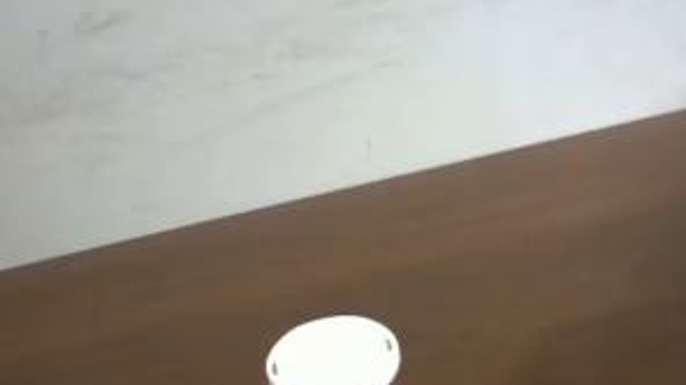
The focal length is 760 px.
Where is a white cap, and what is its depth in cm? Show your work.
Location: (334, 360)
Edge pixels: (267, 362), (399, 362)
Size in the image = 399 - 267 = 132 px
Actual size ≈ 3.2 cm
Distance = focal length * actual size / size in the image = 760 * 3.2 / 132 = 18.4 cm
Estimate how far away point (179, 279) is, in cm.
54.5
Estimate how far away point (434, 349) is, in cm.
41.4
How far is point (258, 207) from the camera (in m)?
0.625
